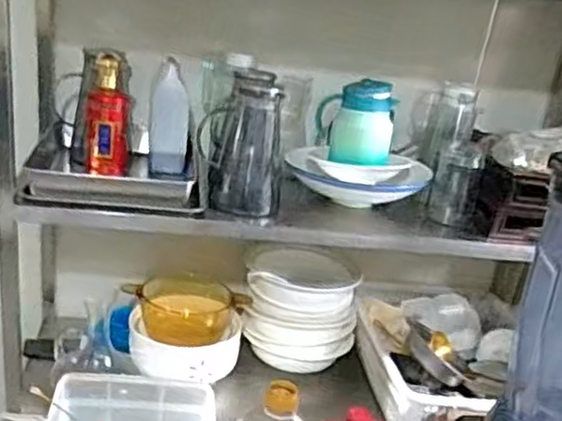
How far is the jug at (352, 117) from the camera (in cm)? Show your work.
Opposite edges: (361, 78), (361, 166)
True size ≈ 17.1 cm
Size in the image = 166 - 78 = 88 px
Focal length ≈ 680 px
Depth = focal length · true size / size in the image = 680 · 17.1 / 88 = 132.1 cm
